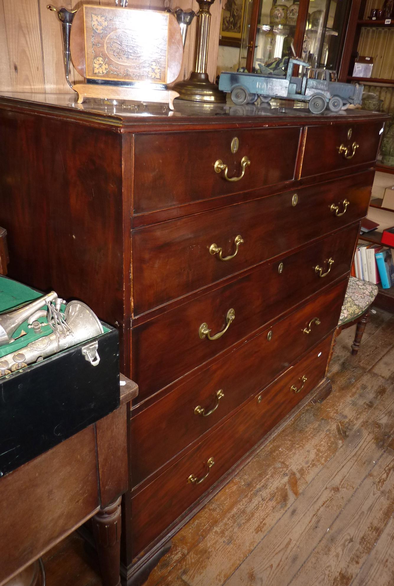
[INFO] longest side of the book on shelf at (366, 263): 0.22 metres
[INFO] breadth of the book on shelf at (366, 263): 0.14 metres
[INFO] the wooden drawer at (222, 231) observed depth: 1.80 metres
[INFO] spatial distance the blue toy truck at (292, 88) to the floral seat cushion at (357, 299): 1.21 metres
